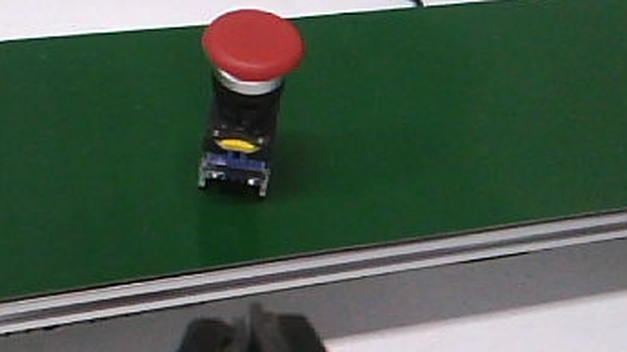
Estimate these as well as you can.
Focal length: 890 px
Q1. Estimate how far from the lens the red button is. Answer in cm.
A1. 33.2 cm.

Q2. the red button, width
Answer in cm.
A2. 3.8 cm.

